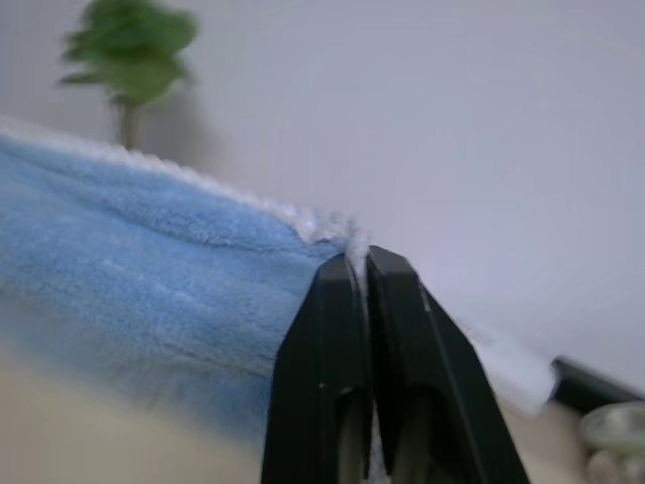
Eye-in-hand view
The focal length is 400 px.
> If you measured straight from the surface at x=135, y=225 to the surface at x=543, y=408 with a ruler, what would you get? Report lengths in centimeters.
47.0 centimeters
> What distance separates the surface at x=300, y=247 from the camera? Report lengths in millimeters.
107 millimeters, roughly.
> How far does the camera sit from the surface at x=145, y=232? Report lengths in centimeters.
Looks like 11.5 centimeters.
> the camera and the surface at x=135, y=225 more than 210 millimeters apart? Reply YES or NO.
NO.
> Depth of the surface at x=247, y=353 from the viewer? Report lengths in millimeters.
The surface at x=247, y=353 sits about 96 millimeters away.
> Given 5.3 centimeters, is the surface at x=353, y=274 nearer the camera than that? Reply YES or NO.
NO.
